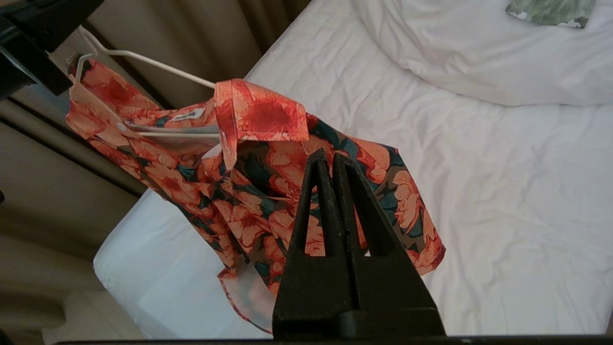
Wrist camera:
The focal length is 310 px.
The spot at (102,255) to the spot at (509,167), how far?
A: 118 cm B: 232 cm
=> A
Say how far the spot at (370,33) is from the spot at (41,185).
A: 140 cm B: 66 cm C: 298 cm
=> A
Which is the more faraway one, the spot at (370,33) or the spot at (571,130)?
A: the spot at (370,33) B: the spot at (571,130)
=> A
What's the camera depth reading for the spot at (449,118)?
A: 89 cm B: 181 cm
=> A
